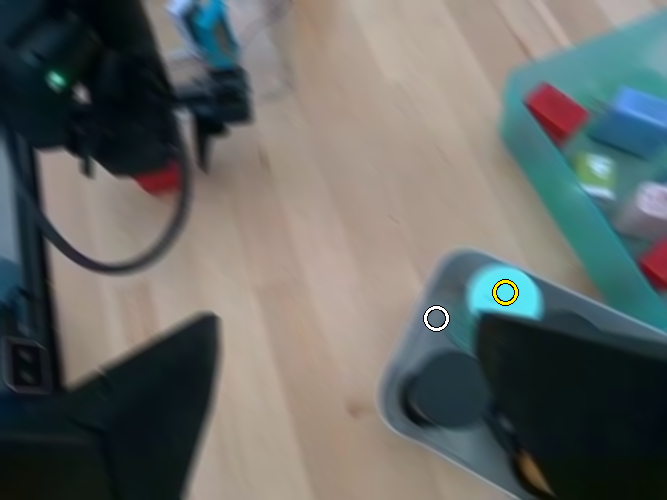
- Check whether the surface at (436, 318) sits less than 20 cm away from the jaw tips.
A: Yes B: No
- B: No
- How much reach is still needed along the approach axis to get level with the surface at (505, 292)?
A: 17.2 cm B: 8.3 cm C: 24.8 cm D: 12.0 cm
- A: 17.2 cm
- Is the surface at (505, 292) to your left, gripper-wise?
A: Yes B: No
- B: No
